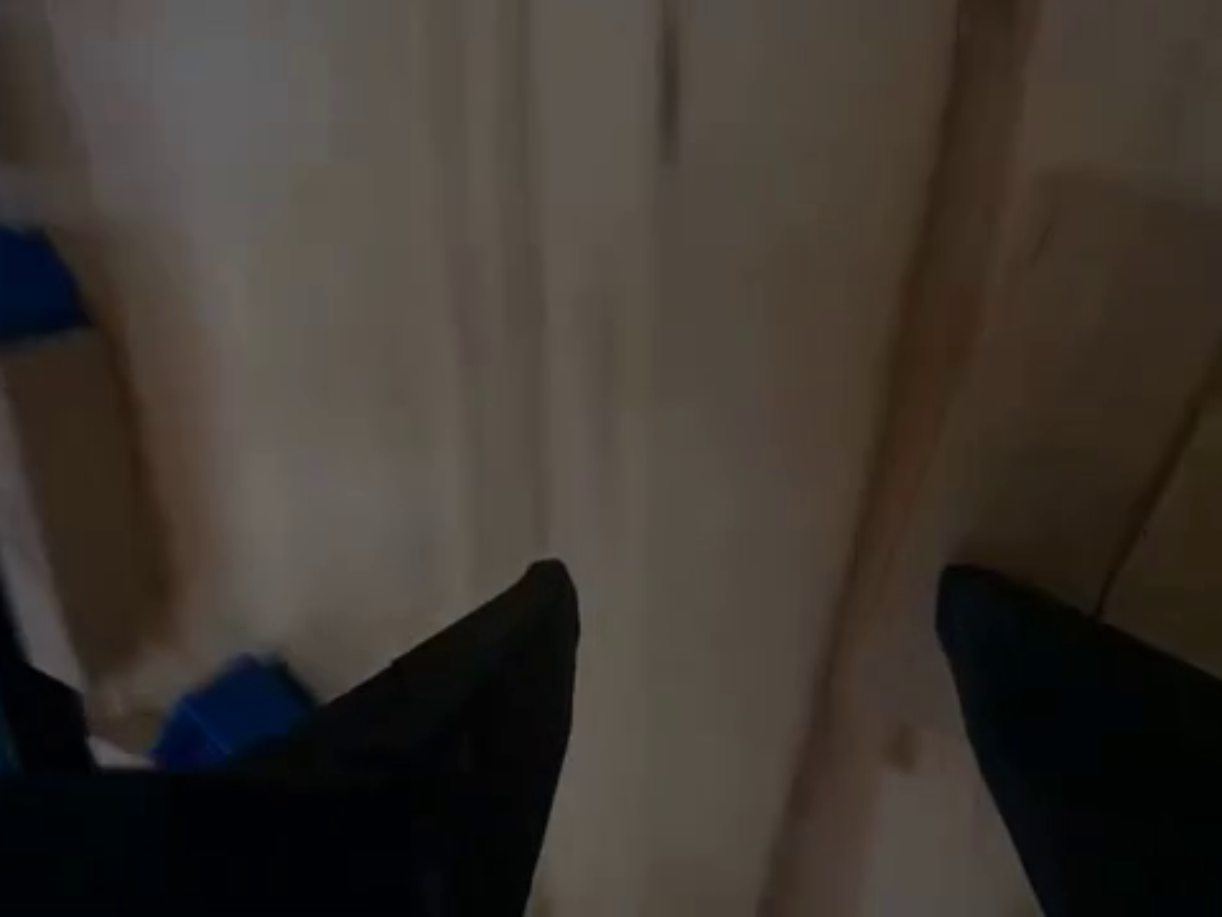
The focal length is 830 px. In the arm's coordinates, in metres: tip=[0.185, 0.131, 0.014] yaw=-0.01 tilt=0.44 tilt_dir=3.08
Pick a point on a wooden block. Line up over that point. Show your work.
Wooden block: at (47, 431)
Spot straight below the gripper: (817, 557)
Offset right in the image ~ -0.175 m
Offset up in the image ~ 0.003 m
Image right, in the arm's axes = (cos(yaw), sin(yaw)) = (cos(-0.01), sin(-0.01)) = (1.000, -0.010)
Image up, in the arm's axes = (-sin(yaw), cos(yaw)) = (0.010, 1.000)
Move = offset right * image right + offset up * image up = -0.175 * (1.000, -0.010) + 0.003 * (0.010, 1.000) = (-0.175, 0.005) m
New position = tip + move = (0.185, 0.131) + (-0.175, 0.005) = (0.010, 0.136) m
Distance to move = sqrt((-0.175)**2 + 0.005**2) = 0.175 m
Already lined up (within 0.02 m)? 0.175 >= 0.02, so no
